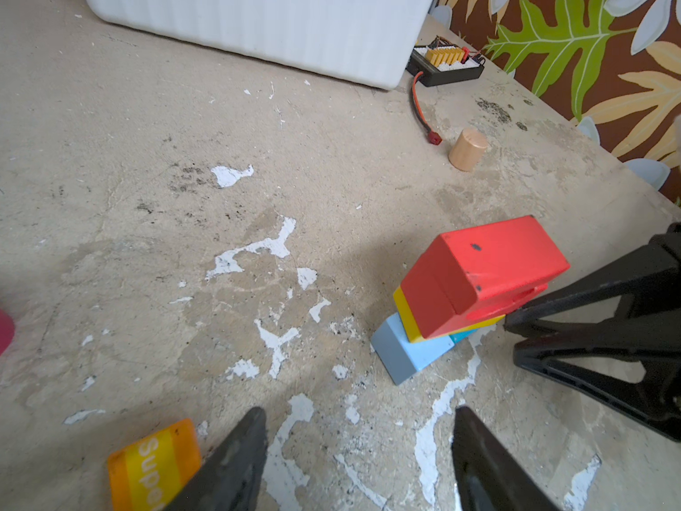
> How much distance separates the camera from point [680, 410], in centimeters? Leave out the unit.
12.3
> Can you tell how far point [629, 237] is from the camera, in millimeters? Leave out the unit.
325
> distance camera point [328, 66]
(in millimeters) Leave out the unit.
330
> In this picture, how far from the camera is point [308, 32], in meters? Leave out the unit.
0.303
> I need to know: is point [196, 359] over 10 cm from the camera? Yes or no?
yes
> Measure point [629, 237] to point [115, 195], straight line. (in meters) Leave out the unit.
0.493
